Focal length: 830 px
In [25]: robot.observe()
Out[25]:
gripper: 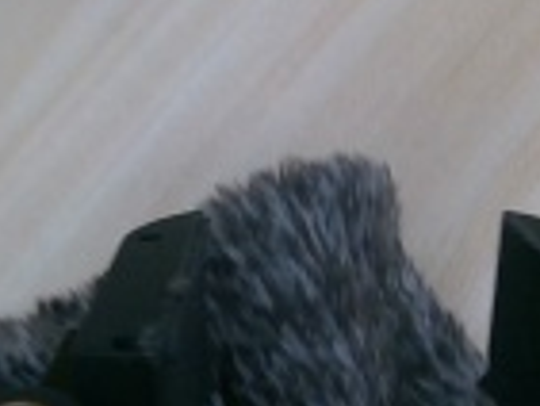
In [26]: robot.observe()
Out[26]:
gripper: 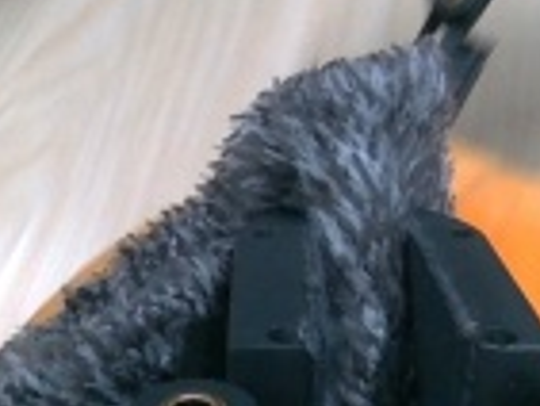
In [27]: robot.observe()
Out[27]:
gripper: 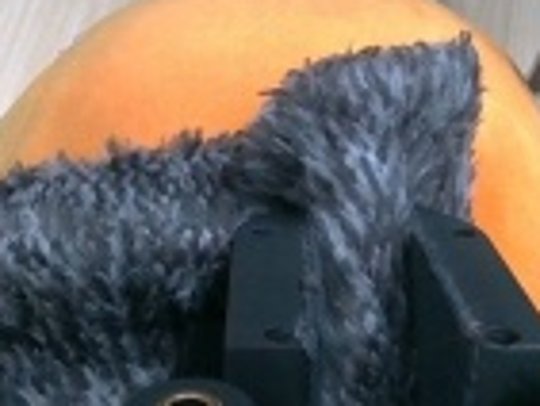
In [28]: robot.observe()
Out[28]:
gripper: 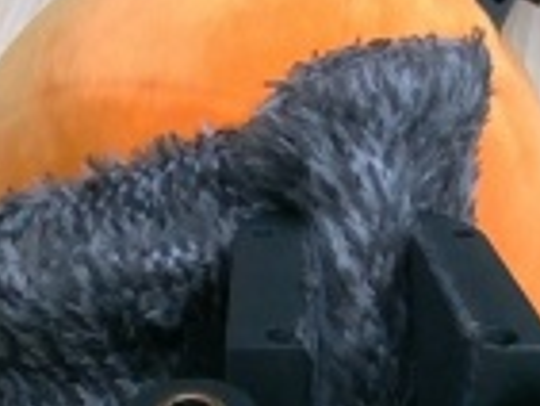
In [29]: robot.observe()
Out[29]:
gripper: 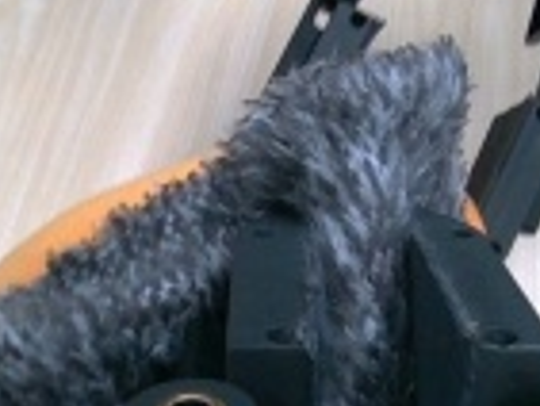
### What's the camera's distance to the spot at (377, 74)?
10.4 cm

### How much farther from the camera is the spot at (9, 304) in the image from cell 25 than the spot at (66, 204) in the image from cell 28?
3.6 cm

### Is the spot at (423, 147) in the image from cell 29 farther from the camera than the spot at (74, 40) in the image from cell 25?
no

